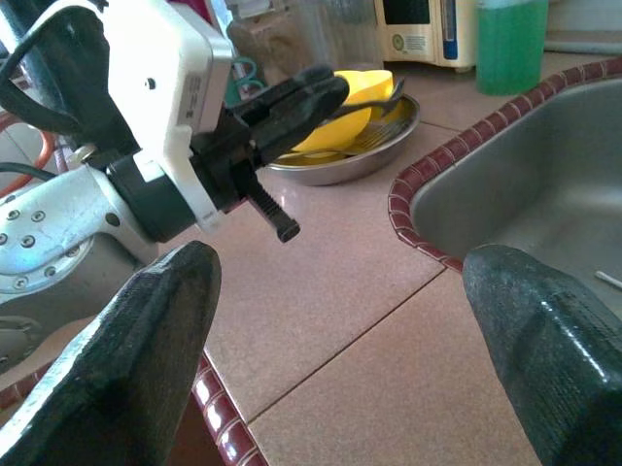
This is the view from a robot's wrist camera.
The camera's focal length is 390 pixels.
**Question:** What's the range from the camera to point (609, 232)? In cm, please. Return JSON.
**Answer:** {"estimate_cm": 40.9}

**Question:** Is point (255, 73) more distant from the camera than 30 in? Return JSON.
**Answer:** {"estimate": false}

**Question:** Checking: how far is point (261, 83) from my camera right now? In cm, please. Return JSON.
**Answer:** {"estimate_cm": 46.9}

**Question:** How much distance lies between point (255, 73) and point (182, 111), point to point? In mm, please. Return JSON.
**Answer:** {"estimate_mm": 344}

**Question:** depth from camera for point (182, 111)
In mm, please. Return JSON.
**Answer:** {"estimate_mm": 148}

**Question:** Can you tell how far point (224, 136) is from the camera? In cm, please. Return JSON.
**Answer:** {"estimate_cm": 19.1}

